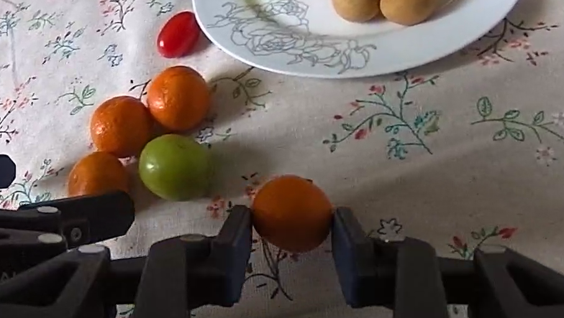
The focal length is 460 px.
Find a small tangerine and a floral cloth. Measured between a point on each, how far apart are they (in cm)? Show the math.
Small tangerine: at (293, 213), depth ≈ 13.9 cm
Floral cloth: at (543, 126), depth ≈ 17.8 cm
Gap across the image ≈ 11.1 cm
Depth gap = 17.8 − 13.9 = 3.9 cm
Distance = √(gap across the image² + depth gap²) = √(11.1² + 3.9²) = 11.8 cm
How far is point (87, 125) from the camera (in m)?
0.256
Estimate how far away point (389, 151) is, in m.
0.195
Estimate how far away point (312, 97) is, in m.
0.220
